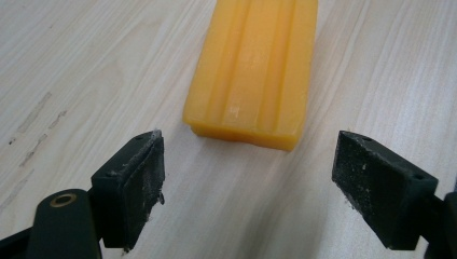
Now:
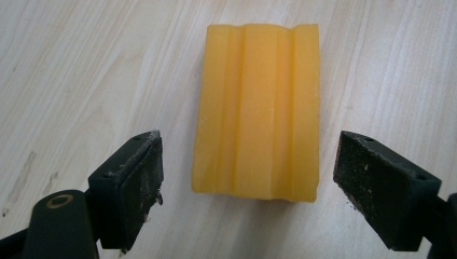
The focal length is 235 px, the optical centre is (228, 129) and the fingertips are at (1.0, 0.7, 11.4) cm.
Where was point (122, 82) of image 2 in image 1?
[139, 42]
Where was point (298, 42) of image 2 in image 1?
[298, 5]
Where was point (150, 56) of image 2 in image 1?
[168, 23]
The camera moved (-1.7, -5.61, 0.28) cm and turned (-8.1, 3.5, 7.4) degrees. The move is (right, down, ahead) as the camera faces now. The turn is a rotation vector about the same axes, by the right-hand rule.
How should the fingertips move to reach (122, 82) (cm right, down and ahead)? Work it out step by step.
In image 1: (139, 42)
Lens distortion: small
Corrected for the turn = (139, 42) rotated by (8.1, -3.5, -7.4) degrees = (102, 14)
Shift in y = 14 - 82 = -68 px
Pixels from centre = 14 - 129 = -115 px
Depth = (focal length * move down - pixels from centre * move ahead) / shift = (235 * (-5.61) - (-115) * 0.28) / (-68) = (-1318.35 - (-32.2)) / (-68) = -1286.15 / (-68) = 18.9 cm
Right of the camera = (x - centre x) * depth / focal length = (122 - 228) * 18.9 / 235 = -8.5 cm
Down from the camera = (y - centre y) * depth / focal length = (82 - 129) * 18.9 / 235 = -3.8 cm
Offset = (right, down, depth) - fingertips = (-8.5, -3.8, 18.9) - (1.0, 0.7, 11.4) = (-9.5, -4.5, 7.5) cm
Between the fingers? no
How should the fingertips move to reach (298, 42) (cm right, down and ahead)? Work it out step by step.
In image 1: (298, 5)
Lens distortion: small
Corrected for the turn = (298, 5) rotated by (8.1, -3.5, -7.4) degrees = (268, -47)
Shift in y = -47 - 42 = -89 px
Pixels from centre = -47 - 129 = -176 px
Depth = (focal length * move down - pixels from centre * move ahead) / shift = (235 * (-5.61) - (-176) * 0.28) / (-89) = (-1318.35 - (-49.28)) / (-89) = -1269.07 / (-89) = 14.3 cm
Right of the camera = (x - centre x) * depth / focal length = (298 - 228) * 14.3 / 235 = 4.3 cm
Down from the camera = (y - centre y) * depth / focal length = (42 - 129) * 14.3 / 235 = -5.3 cm
Offset = (right, down, depth) - fingertips = (4.3, -5.3, 14.3) - (1.0, 0.7, 11.4) = (3.3, -6.0, 2.9) cm
Between the fingers? no
